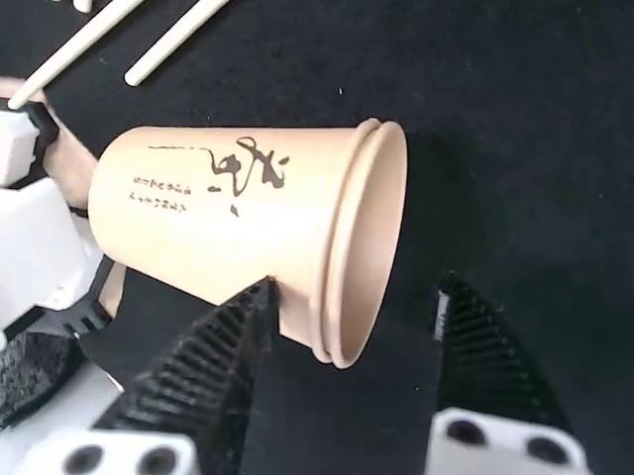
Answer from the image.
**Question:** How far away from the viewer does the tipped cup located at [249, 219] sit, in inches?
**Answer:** 5.4 in

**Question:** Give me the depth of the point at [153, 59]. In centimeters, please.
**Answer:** 16.9 cm

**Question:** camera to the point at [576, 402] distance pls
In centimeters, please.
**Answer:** 19.8 cm

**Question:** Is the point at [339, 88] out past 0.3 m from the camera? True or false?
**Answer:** false

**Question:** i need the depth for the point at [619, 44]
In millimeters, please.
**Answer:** 136 mm

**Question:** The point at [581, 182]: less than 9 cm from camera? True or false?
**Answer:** false

